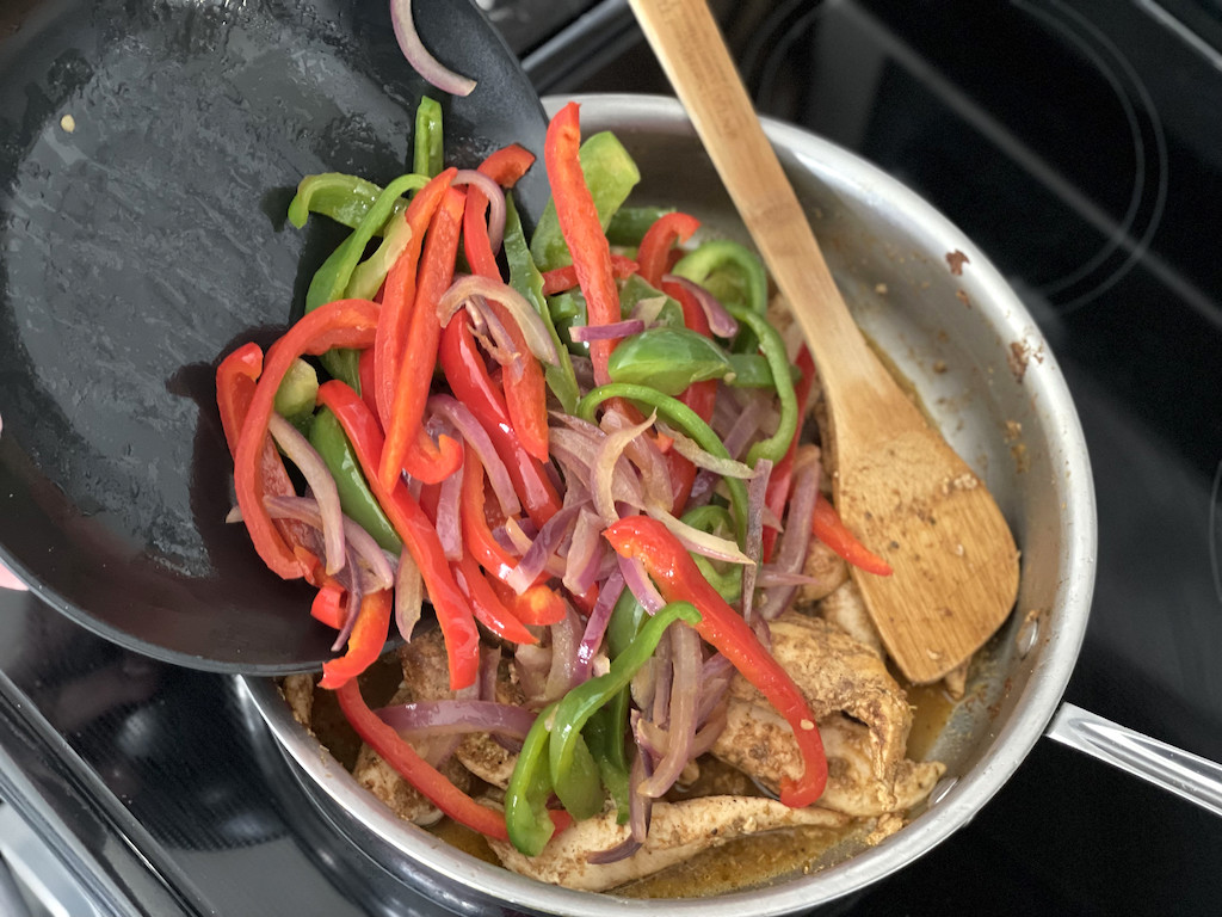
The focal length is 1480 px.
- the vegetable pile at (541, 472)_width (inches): 7
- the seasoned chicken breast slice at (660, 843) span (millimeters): 106
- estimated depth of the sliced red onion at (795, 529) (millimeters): 501
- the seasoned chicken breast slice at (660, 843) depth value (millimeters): 463
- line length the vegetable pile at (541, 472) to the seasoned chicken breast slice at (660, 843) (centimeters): 12
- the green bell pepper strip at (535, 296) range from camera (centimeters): 47
